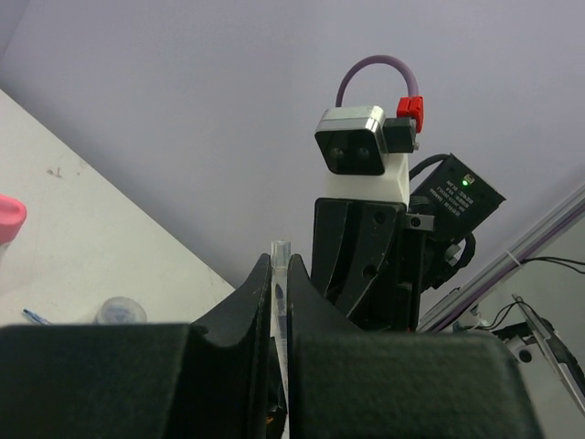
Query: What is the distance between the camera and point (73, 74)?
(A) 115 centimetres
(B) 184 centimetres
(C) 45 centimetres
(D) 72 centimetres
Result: D
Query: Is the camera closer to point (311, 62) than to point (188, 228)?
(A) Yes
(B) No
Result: A
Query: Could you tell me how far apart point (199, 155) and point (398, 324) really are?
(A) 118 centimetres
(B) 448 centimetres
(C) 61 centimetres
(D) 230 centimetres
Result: C
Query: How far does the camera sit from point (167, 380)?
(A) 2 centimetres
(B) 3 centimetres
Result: B
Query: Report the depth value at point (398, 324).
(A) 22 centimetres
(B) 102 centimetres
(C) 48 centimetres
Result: A
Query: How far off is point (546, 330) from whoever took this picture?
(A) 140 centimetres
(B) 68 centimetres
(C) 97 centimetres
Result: B
